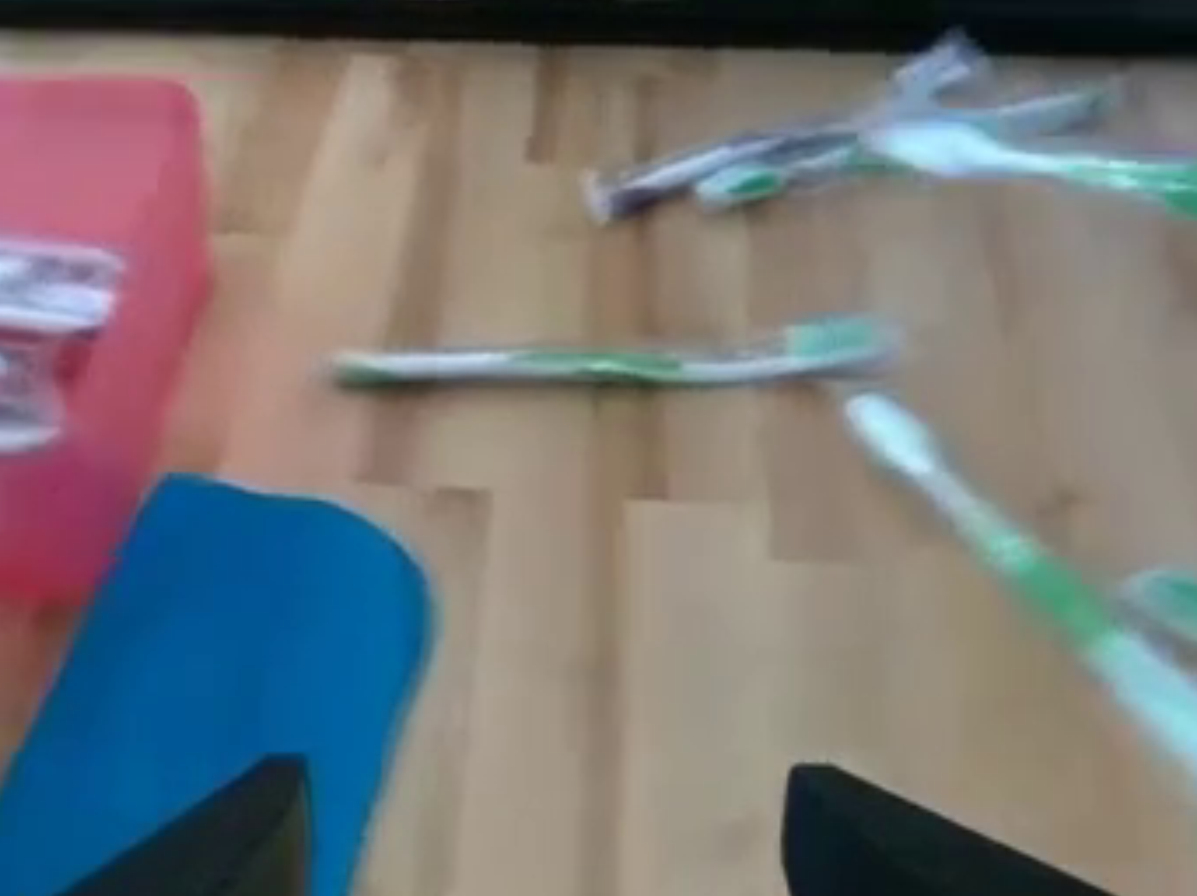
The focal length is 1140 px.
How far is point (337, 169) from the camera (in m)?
0.469
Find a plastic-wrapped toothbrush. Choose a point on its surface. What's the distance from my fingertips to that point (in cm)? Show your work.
Where the fingertips would meet: pixel (552, 807), depth ~ 11.0 cm
Plastic-wrapped toothbrush: pixel (845, 341), depth ~ 38.6 cm
Forward = object depth - fingertip depth = 38.6 - 11.0 = 27.6 cm
Right of the fingertips ~ 12.5 cm
Down from the fingertips ~ -11.0 cm
Total distance = sqrt(forward**2 + right**2 + down**2) = sqrt(27.6**2 + 12.5**2 + (-11.0)**2) = 32.2 cm
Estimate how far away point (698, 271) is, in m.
0.423
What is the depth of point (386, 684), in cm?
31.8
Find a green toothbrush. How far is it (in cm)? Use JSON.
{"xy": [1174, 705], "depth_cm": 30.2}
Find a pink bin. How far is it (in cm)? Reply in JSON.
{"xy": [12, 155], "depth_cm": 41.3}
